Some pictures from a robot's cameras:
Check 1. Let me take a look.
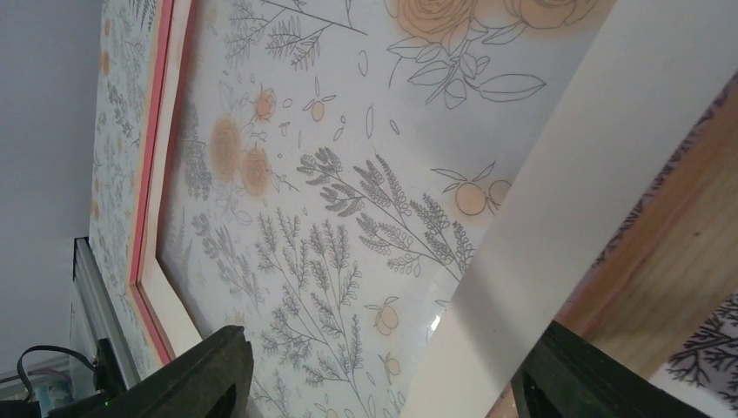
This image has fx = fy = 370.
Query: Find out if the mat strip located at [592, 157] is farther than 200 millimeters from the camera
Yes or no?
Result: no
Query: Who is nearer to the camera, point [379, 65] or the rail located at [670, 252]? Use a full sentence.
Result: Between the rail located at [670, 252] and point [379, 65], the nearer to the camera turns out to be the rail located at [670, 252].
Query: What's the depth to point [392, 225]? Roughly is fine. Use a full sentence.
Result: Point [392, 225] lies at roughly 150 millimeters from the camera.
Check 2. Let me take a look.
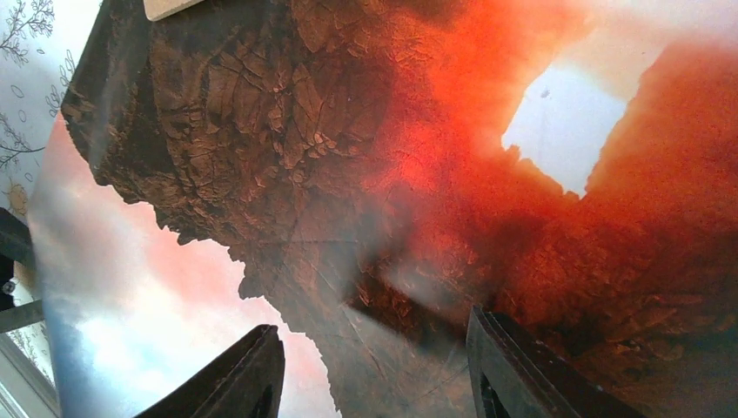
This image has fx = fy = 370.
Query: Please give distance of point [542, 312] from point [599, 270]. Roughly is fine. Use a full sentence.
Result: As the crow flies, point [542, 312] to point [599, 270] is 16 millimeters.
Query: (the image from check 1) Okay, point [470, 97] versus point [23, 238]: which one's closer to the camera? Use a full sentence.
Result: Between point [470, 97] and point [23, 238], the one closer to the camera is point [470, 97].
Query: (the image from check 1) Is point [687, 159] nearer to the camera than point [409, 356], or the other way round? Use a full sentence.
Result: Between point [409, 356] and point [687, 159], the one more in the foreground is point [687, 159].
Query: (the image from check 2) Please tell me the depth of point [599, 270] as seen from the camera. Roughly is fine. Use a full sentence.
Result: Seen from the camera, point [599, 270] lies at a depth of 82 millimeters.
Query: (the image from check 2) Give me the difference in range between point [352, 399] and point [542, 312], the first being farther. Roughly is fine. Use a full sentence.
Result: Point [352, 399] is more remote from the camera than point [542, 312] by 29 millimeters.
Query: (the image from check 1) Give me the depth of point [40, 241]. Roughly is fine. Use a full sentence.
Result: In camera coordinates, point [40, 241] has a depth of 581 millimeters.
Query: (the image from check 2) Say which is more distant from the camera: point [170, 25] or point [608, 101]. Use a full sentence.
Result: When point [170, 25] and point [608, 101] are compared by camera distance, the farther is point [170, 25].
